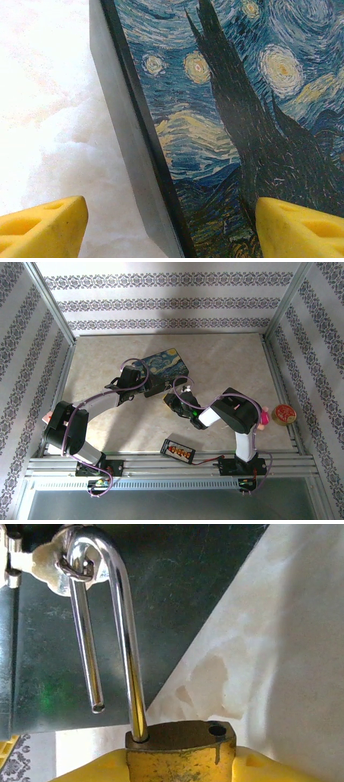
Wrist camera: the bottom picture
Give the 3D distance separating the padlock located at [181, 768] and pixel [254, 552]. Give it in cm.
I'd say 7.3 cm.
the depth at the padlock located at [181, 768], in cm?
Close to 8.0 cm.
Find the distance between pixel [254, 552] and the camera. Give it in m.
Somewhere near 0.100 m.
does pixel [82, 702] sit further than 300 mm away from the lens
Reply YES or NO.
NO
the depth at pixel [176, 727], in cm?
Maybe 9.0 cm.
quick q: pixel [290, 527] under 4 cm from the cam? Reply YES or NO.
NO
